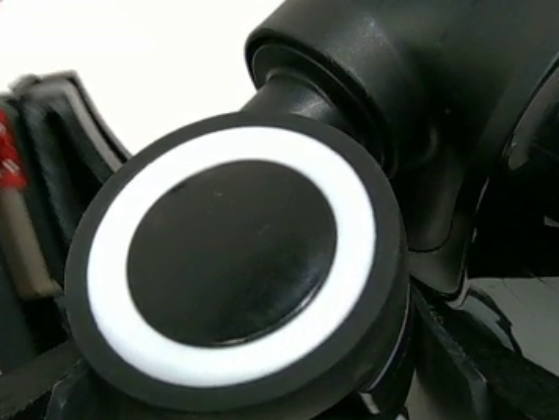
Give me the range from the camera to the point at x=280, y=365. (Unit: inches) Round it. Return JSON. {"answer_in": 3}
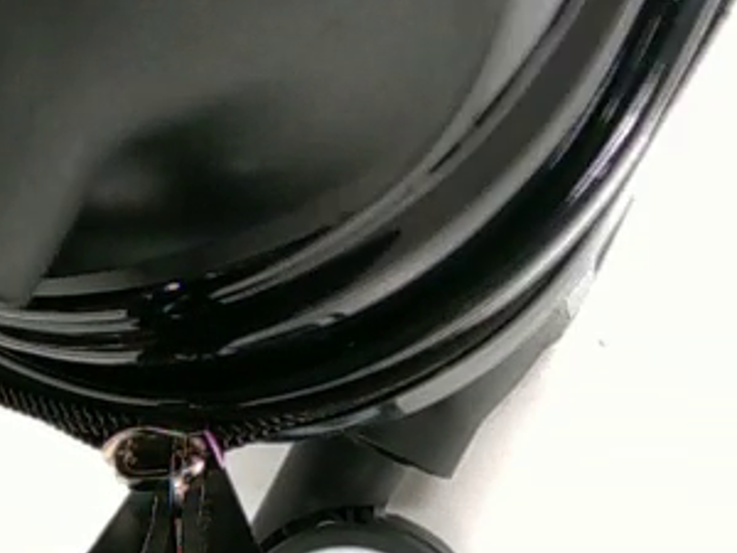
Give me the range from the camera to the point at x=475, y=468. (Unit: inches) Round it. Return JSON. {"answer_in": 10}
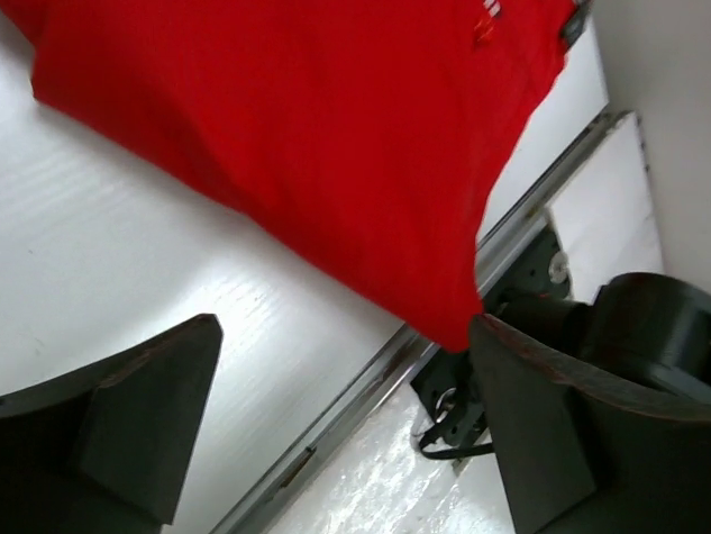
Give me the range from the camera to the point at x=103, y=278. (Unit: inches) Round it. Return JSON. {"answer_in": 7}
